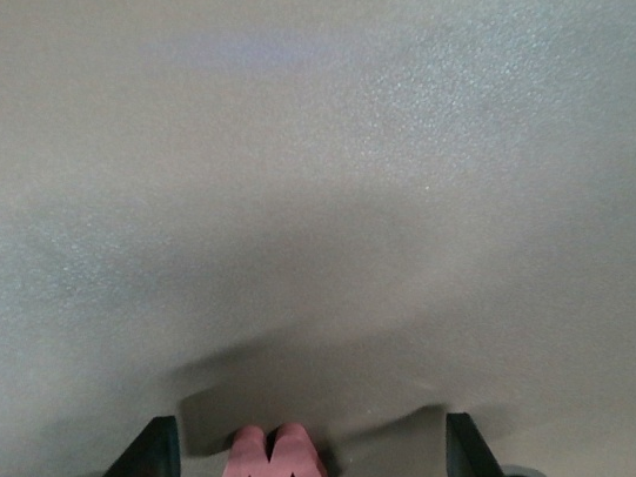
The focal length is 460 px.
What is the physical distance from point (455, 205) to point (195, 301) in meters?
0.087

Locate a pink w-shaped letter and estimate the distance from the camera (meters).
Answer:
(273,463), 0.144 meters

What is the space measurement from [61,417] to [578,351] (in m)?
0.173

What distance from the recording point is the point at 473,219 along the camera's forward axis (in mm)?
141

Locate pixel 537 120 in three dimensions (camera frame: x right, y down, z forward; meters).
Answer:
(0.068, -0.036, 0.137)

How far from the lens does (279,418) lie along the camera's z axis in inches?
5.91

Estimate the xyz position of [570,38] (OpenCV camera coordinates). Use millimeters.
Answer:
(76, -60, 134)

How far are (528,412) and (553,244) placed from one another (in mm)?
58

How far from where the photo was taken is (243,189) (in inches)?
5.58

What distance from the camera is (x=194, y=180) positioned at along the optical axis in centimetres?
14.2

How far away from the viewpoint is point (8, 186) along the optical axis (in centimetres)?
14.4

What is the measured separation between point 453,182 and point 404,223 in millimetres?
20

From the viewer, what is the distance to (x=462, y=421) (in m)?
0.136

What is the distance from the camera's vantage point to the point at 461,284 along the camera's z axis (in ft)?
0.470

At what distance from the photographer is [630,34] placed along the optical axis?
0.134 m
